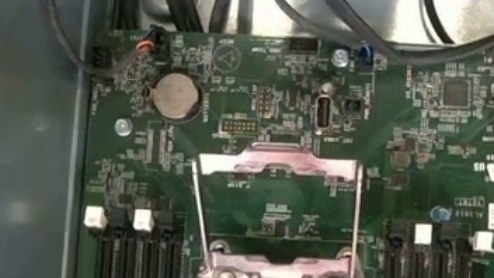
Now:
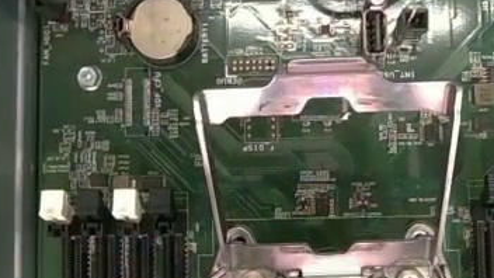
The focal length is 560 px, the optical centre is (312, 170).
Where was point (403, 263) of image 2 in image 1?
[331, 274]
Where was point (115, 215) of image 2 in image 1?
[135, 227]
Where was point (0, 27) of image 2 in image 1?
[64, 87]
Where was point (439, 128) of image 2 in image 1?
[367, 180]
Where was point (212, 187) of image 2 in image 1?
[201, 212]
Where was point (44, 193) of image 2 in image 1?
[88, 207]
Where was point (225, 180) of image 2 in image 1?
[212, 206]
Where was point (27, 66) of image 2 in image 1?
[80, 116]
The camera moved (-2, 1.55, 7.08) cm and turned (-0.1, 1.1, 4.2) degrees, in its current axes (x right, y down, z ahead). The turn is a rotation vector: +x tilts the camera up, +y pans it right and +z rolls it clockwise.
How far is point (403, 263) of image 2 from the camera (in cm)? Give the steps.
In image 1: (331, 274)
Lens distortion: small
With the camera's turn undone = (331, 274) rotated by (0.1, -1.1, -4.2) degrees = (328, 272)
Disparity in x = 328 - 403 = -75 px
Pixels from centre = 328 - 312 = 16 px
Depth = (focal length * move right - pixels from centre * move ahead) / disparity = (560 * (-2) - 16 * 7.08) / (-75) = (-1120 - 113.28) / (-75) = -1233.28 / (-75) = 16.4 cm
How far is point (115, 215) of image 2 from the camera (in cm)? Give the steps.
In image 1: (135, 227)
Lens distortion: small
With the camera's turn undone = (135, 227) rotated by (0.1, -1.1, -4.2) degrees = (128, 240)
Disparity in y = 240 - 215 = 25 px
Pixels from centre = 240 - 170 = 70 px
Depth = (focal length * move down - pixels from centre * move ahead) / disparity = (560 * 1.55 - 70 * 7.08) / 25 = (868 - 495.6) / 25 = 372.4 / 25 = 14.9 cm
